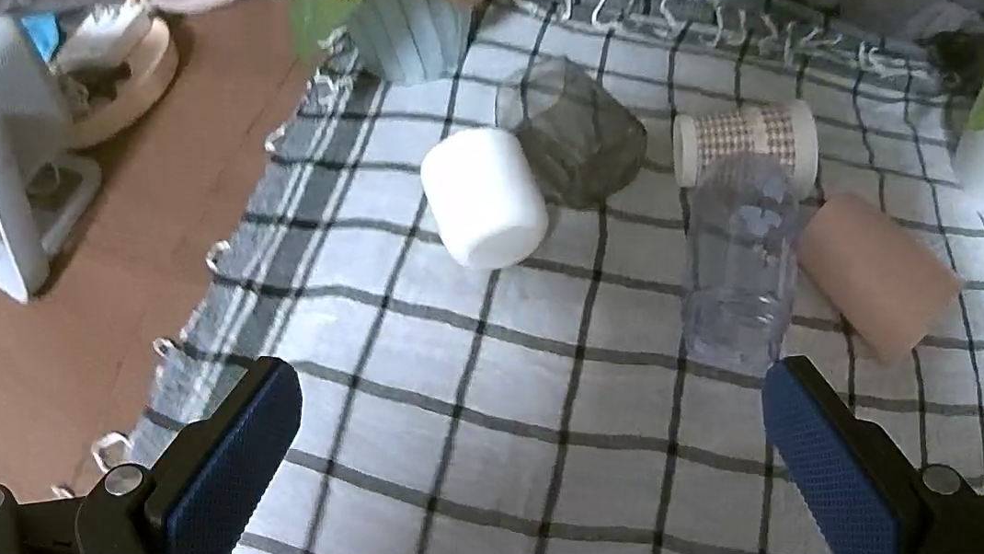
Depth reading at the checked cloth at (540, 451)? Report lengths in millimetres. Number only.
286
How far should the jaws open to grab the white cup at (486, 197)? Report lengths in millimetres. Number only.
63
How far is it from the patterned paper cup at (744, 144) over to the pink cup at (876, 276)? Report lengths in millimetres. Number only.
125
Which sits further from the lens, the pink cup at (876, 276) or the patterned paper cup at (744, 144)?
patterned paper cup
